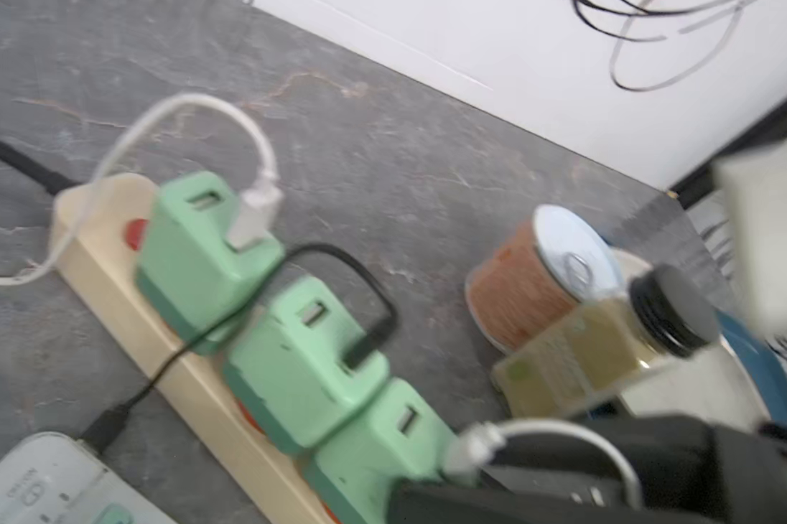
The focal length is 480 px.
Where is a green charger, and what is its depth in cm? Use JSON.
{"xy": [387, 446], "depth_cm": 14.2}
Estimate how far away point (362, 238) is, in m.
0.31
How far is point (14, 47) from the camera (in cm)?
25.1
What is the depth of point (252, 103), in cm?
32.0
